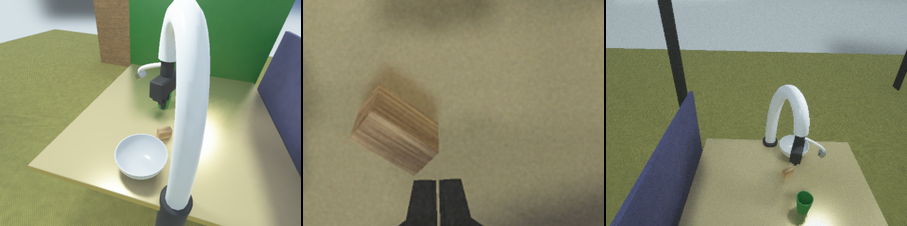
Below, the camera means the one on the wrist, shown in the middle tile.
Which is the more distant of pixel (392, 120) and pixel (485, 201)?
pixel (485, 201)
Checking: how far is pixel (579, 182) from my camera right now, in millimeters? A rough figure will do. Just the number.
286
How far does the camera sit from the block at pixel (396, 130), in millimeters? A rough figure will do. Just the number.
200
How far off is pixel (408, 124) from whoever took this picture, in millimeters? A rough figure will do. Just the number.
209
